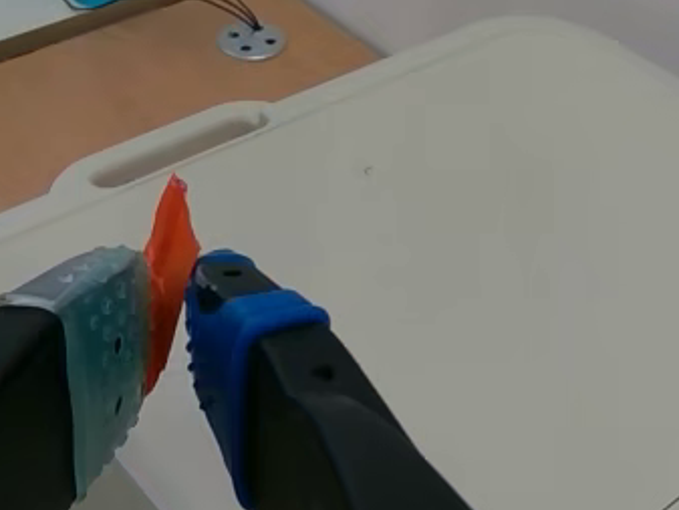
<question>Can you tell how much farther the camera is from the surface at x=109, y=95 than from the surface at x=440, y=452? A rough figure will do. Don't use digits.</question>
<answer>Forty-nine centimetres</answer>
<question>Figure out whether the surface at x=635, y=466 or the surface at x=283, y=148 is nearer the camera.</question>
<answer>The surface at x=635, y=466</answer>
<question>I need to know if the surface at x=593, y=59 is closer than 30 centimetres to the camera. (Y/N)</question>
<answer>N</answer>
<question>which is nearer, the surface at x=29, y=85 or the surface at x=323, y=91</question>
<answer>The surface at x=323, y=91</answer>
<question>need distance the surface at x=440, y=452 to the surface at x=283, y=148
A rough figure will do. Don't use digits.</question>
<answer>Eighteen centimetres</answer>
